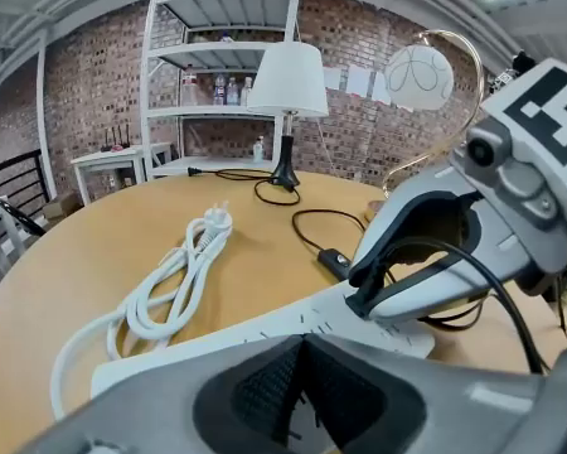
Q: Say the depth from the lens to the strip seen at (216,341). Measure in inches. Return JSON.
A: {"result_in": 4.3}
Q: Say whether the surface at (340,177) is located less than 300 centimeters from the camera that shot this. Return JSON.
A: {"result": true}
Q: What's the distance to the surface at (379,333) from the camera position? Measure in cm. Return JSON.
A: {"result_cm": 11.8}
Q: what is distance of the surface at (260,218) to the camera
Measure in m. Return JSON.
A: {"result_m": 0.334}
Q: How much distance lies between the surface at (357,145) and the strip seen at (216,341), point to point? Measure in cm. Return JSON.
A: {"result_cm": 215.3}
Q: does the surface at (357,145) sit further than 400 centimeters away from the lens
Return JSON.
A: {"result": false}
